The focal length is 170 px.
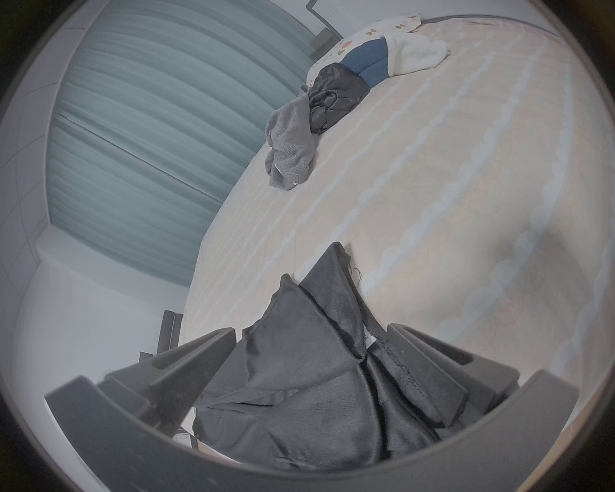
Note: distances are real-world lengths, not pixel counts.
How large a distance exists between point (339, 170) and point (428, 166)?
0.458 feet

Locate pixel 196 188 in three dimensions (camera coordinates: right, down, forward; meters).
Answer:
(-1.080, -0.555, 1.379)

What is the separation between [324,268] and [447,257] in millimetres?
120

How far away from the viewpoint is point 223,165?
4.358 ft

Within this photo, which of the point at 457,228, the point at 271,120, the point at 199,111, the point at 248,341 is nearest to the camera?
the point at 457,228

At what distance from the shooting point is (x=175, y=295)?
6.524 feet

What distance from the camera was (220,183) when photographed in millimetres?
1422

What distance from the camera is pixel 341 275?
0.16 meters

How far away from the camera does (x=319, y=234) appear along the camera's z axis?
0.23 meters

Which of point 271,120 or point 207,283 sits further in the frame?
point 207,283

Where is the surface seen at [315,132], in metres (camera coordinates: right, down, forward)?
(0.021, -0.283, 0.365)

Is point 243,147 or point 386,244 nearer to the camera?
point 386,244

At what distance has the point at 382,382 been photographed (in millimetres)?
94

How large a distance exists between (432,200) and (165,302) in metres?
2.80

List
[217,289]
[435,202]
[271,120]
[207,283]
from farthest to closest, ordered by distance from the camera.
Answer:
1. [207,283]
2. [217,289]
3. [271,120]
4. [435,202]

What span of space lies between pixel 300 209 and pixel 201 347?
0.26m

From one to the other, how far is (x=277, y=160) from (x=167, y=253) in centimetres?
223.0

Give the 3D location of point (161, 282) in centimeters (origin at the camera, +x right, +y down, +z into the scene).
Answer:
(-211.6, 53.6, 189.5)

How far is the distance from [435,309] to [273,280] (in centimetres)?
22.8

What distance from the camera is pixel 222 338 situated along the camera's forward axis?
0.244 ft

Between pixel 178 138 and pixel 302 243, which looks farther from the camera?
pixel 178 138

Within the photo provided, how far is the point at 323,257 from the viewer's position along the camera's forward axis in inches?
7.32

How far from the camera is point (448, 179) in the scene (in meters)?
0.12
